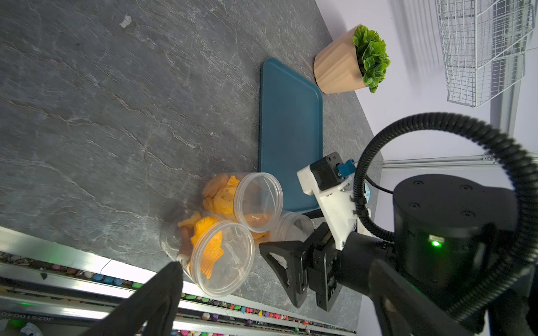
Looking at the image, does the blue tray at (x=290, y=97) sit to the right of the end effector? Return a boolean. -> true
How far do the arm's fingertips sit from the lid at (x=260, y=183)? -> Approximately 122 mm.
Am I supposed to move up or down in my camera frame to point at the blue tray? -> Up.
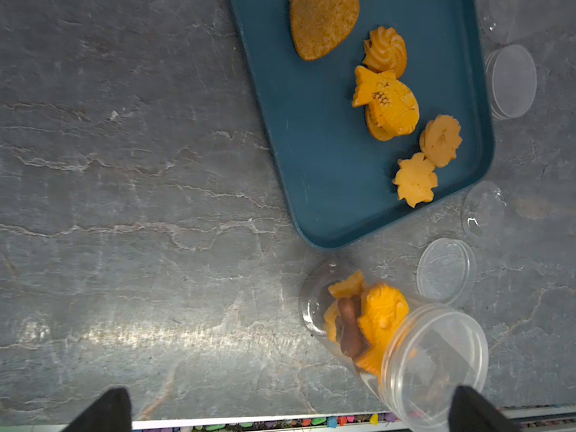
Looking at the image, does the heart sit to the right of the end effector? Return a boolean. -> true
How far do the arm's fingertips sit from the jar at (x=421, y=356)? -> Approximately 106 mm.
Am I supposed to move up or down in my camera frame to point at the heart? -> Up.
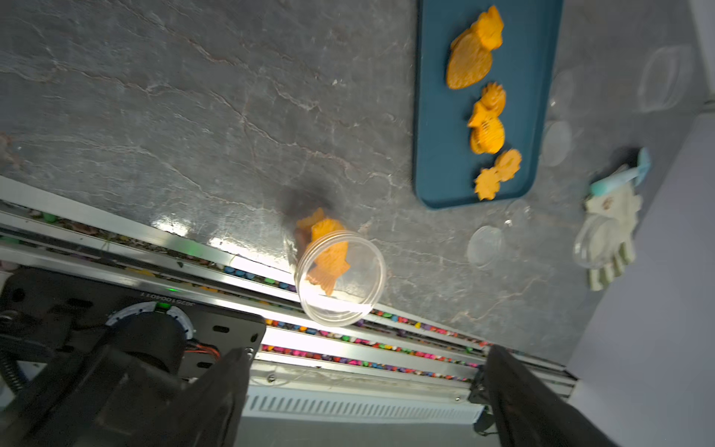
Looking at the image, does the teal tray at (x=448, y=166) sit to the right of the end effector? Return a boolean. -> true
